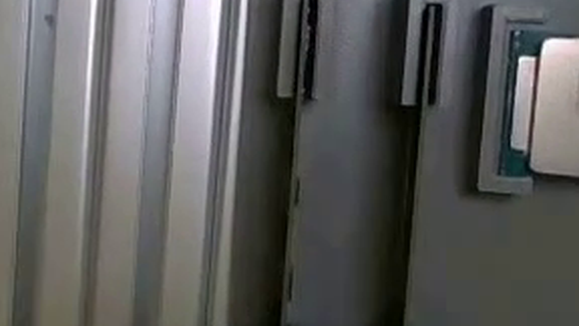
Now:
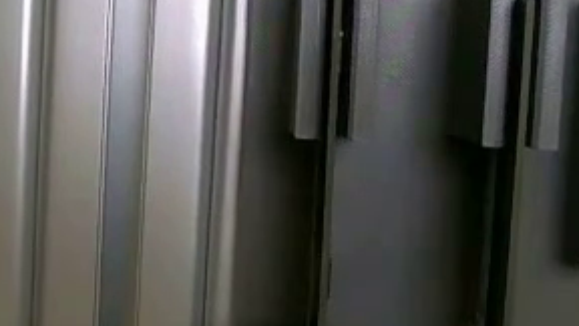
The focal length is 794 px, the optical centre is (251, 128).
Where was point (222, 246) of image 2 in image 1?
[227, 175]
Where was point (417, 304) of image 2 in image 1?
[362, 217]
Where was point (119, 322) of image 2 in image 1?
[154, 228]
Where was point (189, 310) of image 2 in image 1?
[203, 220]
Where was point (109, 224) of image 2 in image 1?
[148, 158]
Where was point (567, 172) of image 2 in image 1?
[468, 126]
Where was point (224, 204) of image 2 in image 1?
[229, 145]
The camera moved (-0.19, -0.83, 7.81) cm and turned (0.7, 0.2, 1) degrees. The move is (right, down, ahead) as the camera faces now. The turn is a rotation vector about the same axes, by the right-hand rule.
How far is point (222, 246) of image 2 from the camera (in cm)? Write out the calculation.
In image 1: (227, 175)
Lens distortion: small
Corrected for the turn = (227, 175) rotated by (-0.7, -0.2, -1) degrees = (225, 185)
Shift in y = 185 - 246 = -61 px
Pixels from centre = 185 - 128 = 57 px
Depth = (focal length · move down - pixels from centre · move ahead) / shift = (794 · (-0.83) - 57 · 7.81) / (-61) = (-659.02 - 445.17) / (-61) = -1104.19 / (-61) = 18.1 cm
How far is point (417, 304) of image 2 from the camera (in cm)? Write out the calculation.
In image 1: (362, 217)
Lens distortion: small
Corrected for the turn = (362, 217) rotated by (-0.7, -0.2, -1) degrees = (361, 225)
Shift in y = 225 - 304 = -79 px
Pixels from centre = 225 - 128 = 97 px
Depth = (focal length · move down - pixels from centre · move ahead) / shift = (794 · (-0.83) - 97 · 7.81) / (-79) = (-659.02 - 757.57) / (-79) = -1416.59 / (-79) = 17.9 cm
